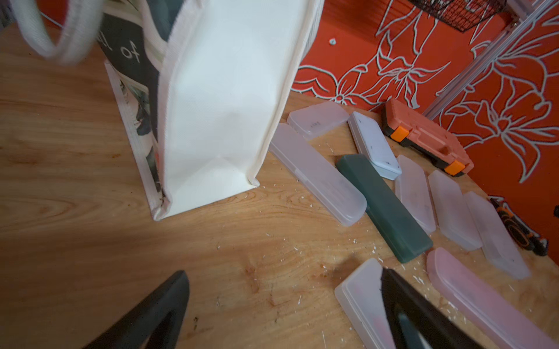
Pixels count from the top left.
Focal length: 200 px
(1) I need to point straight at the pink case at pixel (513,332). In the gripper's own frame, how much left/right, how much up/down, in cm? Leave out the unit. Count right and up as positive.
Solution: [33.3, -23.9]
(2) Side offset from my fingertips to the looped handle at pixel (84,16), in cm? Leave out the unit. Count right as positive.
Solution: -14.7
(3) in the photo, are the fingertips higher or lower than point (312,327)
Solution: higher
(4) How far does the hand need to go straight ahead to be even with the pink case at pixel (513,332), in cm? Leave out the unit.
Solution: 9.0
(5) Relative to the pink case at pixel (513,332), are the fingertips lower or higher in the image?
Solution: higher
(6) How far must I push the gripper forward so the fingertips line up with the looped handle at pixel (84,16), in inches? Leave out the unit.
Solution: 4.5
